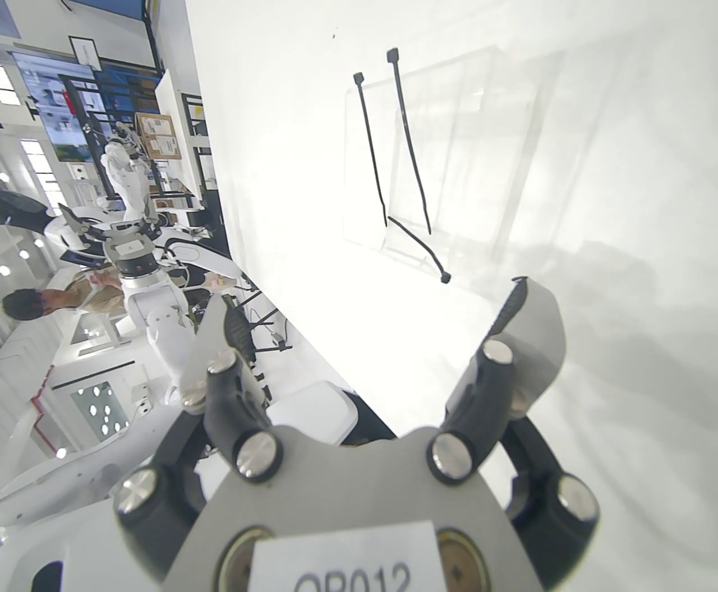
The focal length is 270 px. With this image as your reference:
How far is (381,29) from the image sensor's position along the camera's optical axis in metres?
0.17

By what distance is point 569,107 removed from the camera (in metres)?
0.11

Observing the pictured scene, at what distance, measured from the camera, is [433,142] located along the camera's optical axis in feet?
0.53

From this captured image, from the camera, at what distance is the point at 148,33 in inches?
133.85

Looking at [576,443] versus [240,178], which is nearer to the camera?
[576,443]

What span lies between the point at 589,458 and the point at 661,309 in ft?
0.29

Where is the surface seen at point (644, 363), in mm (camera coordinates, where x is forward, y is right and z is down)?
(110, 123, 35)

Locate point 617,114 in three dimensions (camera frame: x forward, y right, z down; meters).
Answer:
(0.099, 0.100, -0.066)

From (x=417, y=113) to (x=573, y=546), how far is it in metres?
0.20

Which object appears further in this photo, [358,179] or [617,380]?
[358,179]

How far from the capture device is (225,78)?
0.42 metres

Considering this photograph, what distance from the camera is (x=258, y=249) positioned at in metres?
0.51

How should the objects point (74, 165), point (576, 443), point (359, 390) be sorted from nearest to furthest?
point (576, 443) < point (359, 390) < point (74, 165)

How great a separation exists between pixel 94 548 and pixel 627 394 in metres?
0.63

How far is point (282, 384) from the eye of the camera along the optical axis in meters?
3.36

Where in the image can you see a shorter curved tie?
(422, 243)

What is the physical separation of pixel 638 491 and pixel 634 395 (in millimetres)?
51

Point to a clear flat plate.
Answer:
[482,140]

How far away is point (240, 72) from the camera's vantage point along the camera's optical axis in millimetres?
370
